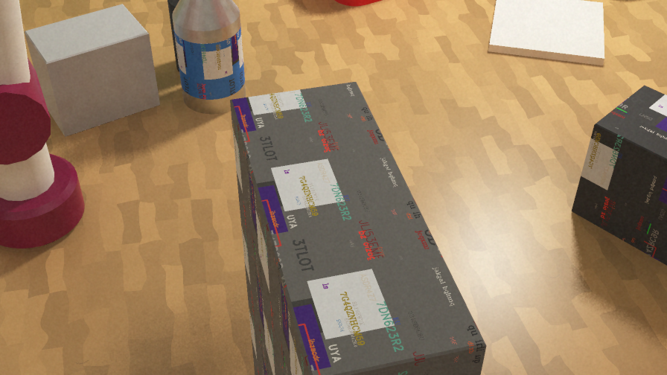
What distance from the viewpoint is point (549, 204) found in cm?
63.3

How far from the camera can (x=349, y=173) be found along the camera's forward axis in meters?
0.341

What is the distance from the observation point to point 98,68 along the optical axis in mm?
669

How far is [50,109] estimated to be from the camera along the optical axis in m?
0.704

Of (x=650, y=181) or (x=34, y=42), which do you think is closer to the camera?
(x=650, y=181)

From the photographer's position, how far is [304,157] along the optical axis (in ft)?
1.145

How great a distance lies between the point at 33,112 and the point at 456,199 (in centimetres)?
30.5

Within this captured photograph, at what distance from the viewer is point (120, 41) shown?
666mm

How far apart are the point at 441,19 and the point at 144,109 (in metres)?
0.307

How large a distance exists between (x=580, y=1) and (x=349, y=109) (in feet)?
1.811

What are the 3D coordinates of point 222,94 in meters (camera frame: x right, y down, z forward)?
(-0.092, -0.078, 0.703)

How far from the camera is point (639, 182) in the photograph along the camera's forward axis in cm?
56.9

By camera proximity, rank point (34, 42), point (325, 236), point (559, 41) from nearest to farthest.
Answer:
point (325, 236)
point (34, 42)
point (559, 41)

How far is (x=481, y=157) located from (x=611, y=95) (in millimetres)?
151

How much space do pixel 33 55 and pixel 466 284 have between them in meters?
0.388

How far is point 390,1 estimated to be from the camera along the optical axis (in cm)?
86.0

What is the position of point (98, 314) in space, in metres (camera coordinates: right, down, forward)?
(-0.153, 0.083, 0.551)

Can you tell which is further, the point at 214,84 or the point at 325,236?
the point at 214,84

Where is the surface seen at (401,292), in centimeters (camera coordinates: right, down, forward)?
(2.4, 3.6, 29.4)

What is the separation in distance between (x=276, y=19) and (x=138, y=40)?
191mm

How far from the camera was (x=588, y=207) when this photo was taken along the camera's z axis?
0.612 meters

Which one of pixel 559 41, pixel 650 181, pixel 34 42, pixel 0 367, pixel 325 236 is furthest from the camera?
pixel 559 41
